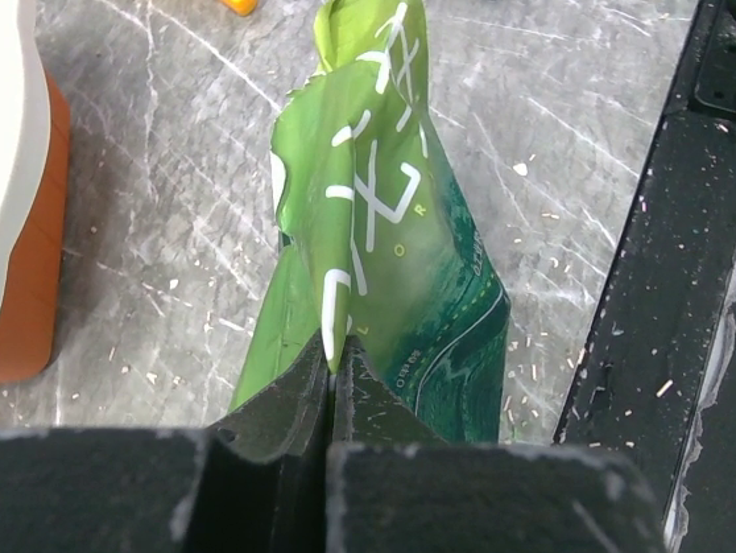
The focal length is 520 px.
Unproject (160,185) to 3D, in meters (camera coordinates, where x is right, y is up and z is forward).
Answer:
(-0.151, 0.066, 0.371)

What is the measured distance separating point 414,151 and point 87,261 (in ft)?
0.94

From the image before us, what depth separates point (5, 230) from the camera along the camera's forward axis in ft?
0.81

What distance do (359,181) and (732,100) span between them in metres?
0.32

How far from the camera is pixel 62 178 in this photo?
364mm

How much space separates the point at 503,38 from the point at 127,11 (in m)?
0.32

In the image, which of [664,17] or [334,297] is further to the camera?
[664,17]

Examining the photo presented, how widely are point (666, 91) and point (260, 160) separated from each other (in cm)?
28.6

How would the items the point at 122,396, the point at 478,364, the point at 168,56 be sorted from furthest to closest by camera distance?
the point at 168,56 → the point at 122,396 → the point at 478,364

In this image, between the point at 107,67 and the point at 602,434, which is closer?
the point at 602,434

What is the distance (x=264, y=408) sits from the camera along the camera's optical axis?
3.52 inches

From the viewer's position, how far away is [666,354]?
0.29 m

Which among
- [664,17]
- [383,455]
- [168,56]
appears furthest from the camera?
[168,56]

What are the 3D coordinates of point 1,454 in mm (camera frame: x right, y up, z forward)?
(-24, -12, 33)

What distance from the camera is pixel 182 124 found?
1.274 ft

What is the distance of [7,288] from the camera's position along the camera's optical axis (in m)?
0.28

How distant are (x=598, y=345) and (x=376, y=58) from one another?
0.23 meters

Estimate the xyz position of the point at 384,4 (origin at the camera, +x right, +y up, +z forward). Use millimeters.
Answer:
(5, 88, 168)

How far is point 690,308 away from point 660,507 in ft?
0.37

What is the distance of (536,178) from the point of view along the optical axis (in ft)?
1.12

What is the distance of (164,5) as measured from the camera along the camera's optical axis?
17.14 inches

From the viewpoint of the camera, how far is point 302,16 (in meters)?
0.41

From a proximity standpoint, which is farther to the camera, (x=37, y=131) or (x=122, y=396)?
(x=122, y=396)
